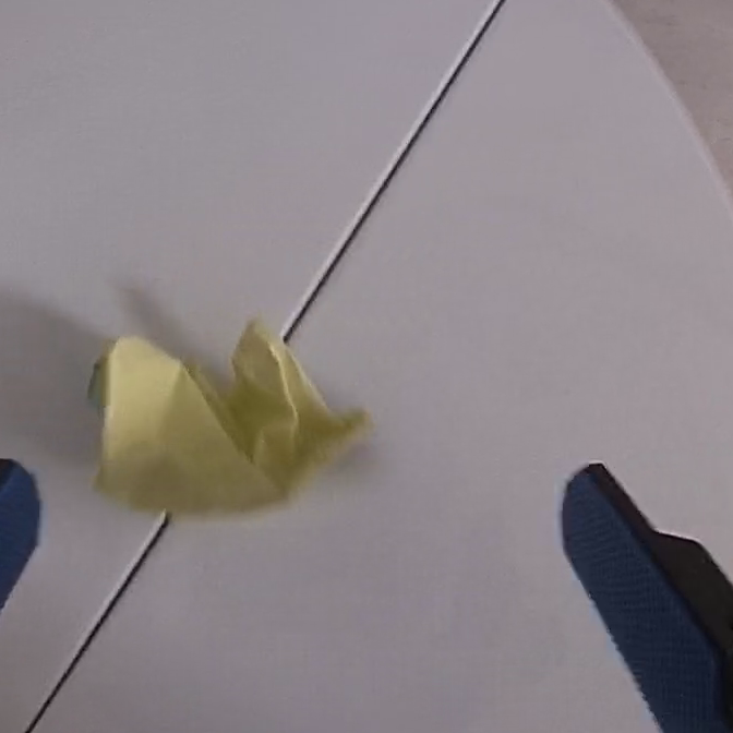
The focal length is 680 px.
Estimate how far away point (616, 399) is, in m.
0.142
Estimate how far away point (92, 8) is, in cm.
19.3
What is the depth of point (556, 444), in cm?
13.9
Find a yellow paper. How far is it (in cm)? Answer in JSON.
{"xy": [218, 427], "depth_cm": 12.3}
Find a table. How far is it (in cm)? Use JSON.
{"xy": [93, 23], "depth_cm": 19.0}
